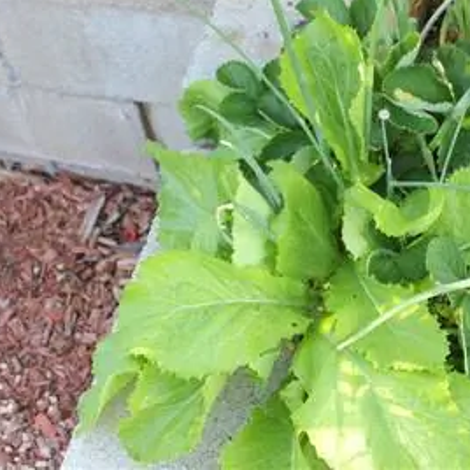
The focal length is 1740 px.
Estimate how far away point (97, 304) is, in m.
2.884
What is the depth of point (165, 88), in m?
2.715
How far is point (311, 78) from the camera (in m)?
2.041
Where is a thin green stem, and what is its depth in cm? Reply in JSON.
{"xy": [220, 35], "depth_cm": 217.0}
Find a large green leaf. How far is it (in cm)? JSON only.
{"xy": [206, 313], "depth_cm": 193.4}
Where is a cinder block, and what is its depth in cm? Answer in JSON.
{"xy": [93, 46], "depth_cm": 267.6}
